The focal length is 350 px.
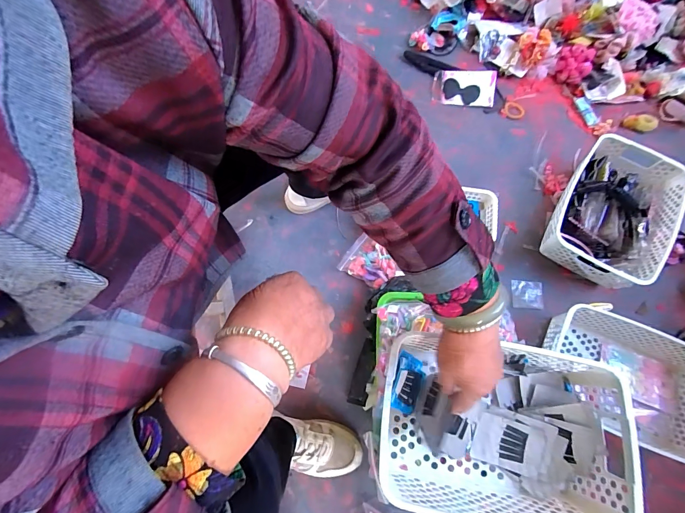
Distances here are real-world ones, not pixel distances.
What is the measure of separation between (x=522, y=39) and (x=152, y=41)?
3.210ft

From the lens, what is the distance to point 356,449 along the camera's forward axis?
0.650 m

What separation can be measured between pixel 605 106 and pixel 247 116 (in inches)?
40.23

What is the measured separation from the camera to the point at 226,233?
1.474ft

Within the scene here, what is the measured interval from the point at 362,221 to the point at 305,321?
0.342 feet

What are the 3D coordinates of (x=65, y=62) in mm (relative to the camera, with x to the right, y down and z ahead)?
(-98, -69, 124)

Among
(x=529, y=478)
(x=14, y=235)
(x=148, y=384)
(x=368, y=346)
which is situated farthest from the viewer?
(x=368, y=346)

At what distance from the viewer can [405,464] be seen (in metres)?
0.470

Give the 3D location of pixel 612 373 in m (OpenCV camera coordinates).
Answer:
(0.333, 0.145, 0.430)

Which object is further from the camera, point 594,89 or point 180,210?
point 594,89

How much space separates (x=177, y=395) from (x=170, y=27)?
0.648 feet

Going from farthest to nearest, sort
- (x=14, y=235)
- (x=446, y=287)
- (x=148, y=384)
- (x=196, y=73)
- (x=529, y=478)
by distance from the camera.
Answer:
(x=529, y=478)
(x=446, y=287)
(x=148, y=384)
(x=196, y=73)
(x=14, y=235)

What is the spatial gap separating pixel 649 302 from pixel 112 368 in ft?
3.119

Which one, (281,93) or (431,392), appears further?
(431,392)

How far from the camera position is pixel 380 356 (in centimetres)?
59.7

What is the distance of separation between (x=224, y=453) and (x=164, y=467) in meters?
0.033

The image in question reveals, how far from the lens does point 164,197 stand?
0.196 m

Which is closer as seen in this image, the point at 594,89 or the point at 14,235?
the point at 14,235

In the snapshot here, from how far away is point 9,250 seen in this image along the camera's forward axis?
104 mm

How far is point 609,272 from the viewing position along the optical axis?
67.6cm

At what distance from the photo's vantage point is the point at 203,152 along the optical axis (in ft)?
0.788

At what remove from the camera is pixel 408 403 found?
47.9cm

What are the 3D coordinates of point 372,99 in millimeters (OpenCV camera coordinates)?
(22, -111, 247)
